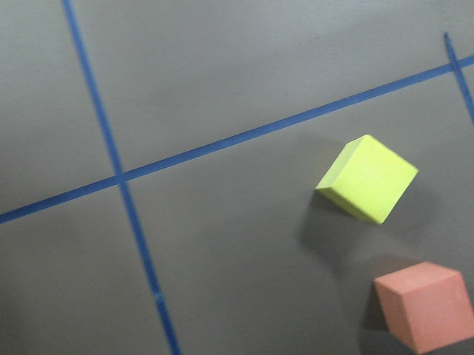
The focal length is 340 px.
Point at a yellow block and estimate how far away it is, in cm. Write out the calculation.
Location: (366, 180)
Edges: (337, 158), (397, 200)
Span in pixels = √((397 - 337)² + (200 - 158)²) = 73 px
Real span ≈ 7.4 cm
Distance from the camera = focal length × real span / span in pixels = 340 × 7.4 / 73 = 34.5 cm
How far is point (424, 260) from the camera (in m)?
0.381
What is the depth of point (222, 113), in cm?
38.5
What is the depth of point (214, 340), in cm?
36.9
